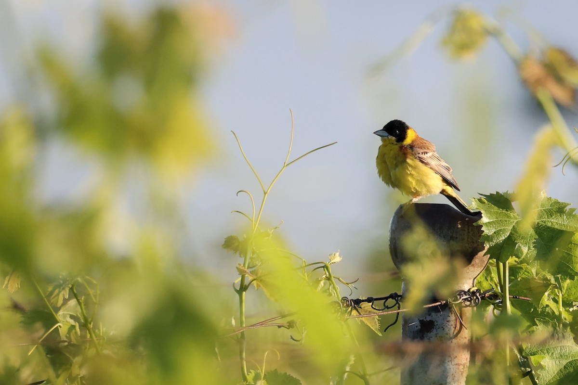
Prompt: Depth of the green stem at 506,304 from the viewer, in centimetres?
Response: 107.9 centimetres.

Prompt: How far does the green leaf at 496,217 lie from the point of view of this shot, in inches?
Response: 41.1 inches.

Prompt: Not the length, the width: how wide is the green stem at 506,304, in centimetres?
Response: 0.7 centimetres.

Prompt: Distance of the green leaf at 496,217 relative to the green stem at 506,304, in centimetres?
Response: 11.6 centimetres.

